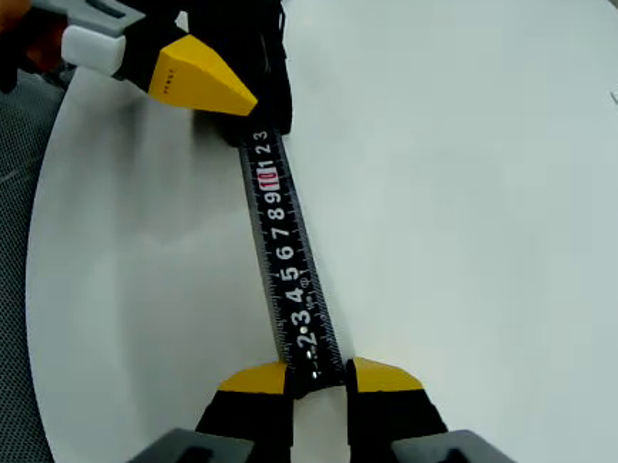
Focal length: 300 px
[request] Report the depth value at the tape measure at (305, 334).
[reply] Approximately 11.3 centimetres.
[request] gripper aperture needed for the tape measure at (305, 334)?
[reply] 2.2 centimetres wide.
